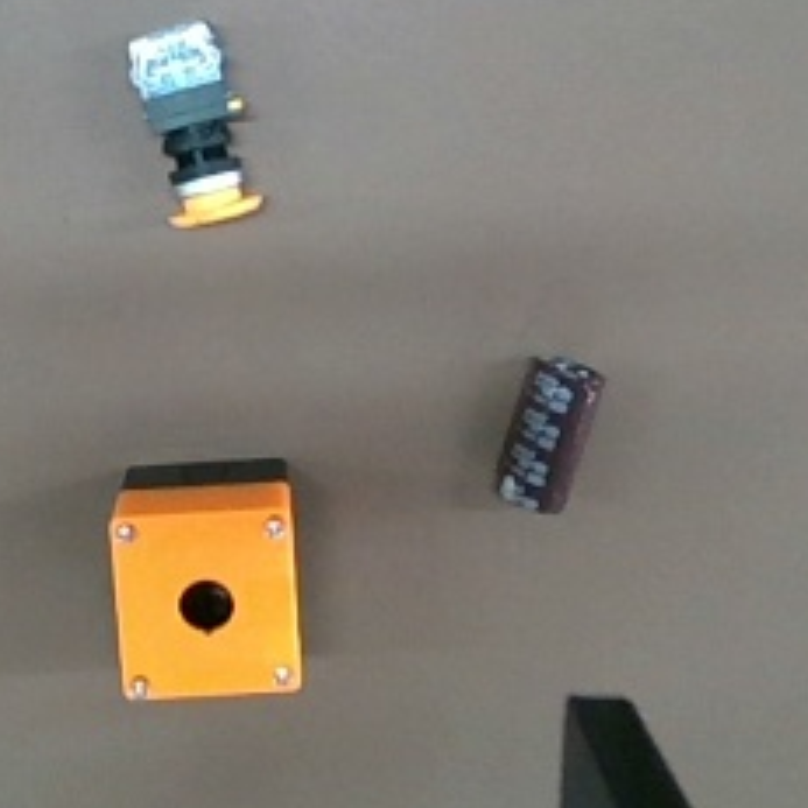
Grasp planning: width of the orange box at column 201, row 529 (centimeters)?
To grasp the orange box at column 201, row 529, the gripper must open about 7.2 cm.
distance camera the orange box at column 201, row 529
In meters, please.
The distance between the lens and the orange box at column 201, row 529 is 0.534 m.
